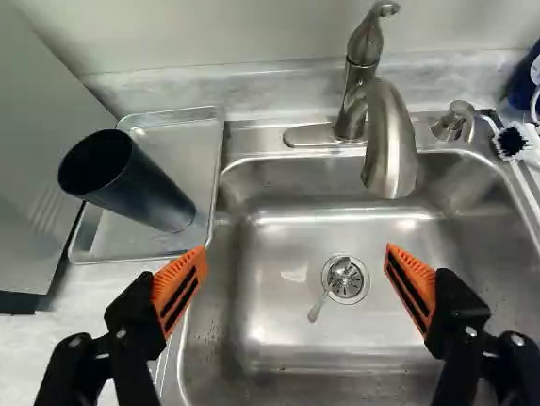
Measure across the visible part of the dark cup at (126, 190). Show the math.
True span ≈ 8.3 cm
Endpoints: (118, 213), (142, 151)
Span in the image = √((142 - 118)² + (213 - 151)²) = 66 px
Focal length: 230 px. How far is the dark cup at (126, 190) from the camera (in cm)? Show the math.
Distance = focal length · true span / span in the image = 230 · 8.3 / 66 = 28.9 cm
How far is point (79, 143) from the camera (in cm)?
25.9
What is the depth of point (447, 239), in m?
0.541
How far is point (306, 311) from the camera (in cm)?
51.1
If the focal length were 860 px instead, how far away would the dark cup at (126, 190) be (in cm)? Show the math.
Distance = focal length · true span / span in the image = 860 · 8.3 / 66 = 108.2 cm
